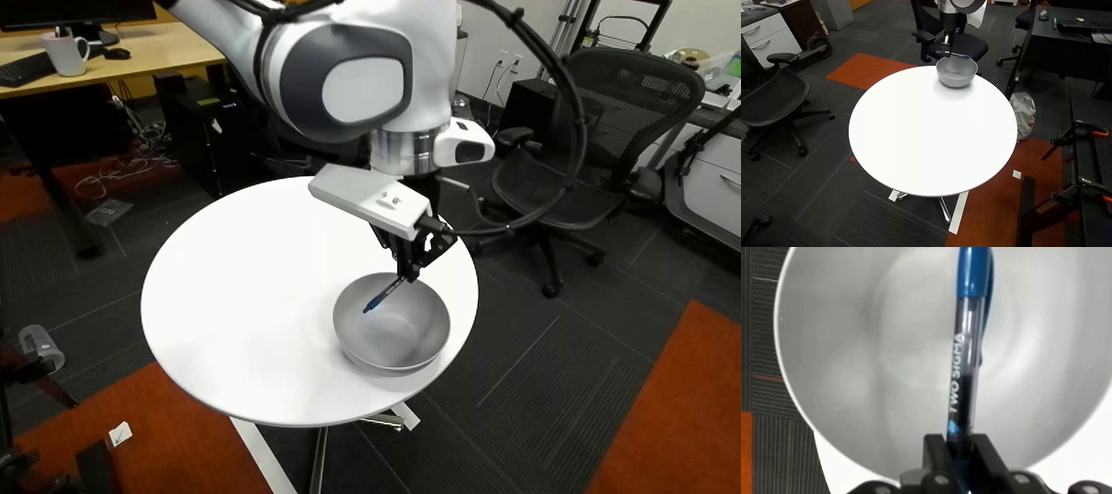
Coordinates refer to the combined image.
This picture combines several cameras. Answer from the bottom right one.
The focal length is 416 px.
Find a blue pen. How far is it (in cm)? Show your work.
Location: (968, 342)
Endpoints: (954, 334), (983, 335)
Apparent span = √((983 - 954)² + (335 - 334)²) = 29 px
Physical span ≈ 1.0 cm
Depth = focal length · physical span / apparent span = 416 · 1.0 / 29 = 14.3 cm
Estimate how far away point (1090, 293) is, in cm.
20.9
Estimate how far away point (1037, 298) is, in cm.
24.1
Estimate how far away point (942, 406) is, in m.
0.277
